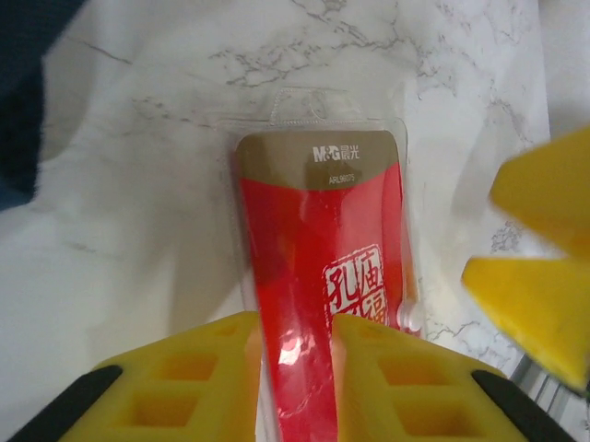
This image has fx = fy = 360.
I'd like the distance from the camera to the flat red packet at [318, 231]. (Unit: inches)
4.6 inches
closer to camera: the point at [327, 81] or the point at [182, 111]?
The point at [182, 111]
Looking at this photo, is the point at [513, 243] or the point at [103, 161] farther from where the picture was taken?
The point at [513, 243]
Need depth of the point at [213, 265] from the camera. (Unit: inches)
4.0 inches
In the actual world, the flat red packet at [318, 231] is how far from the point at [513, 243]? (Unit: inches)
8.6 inches
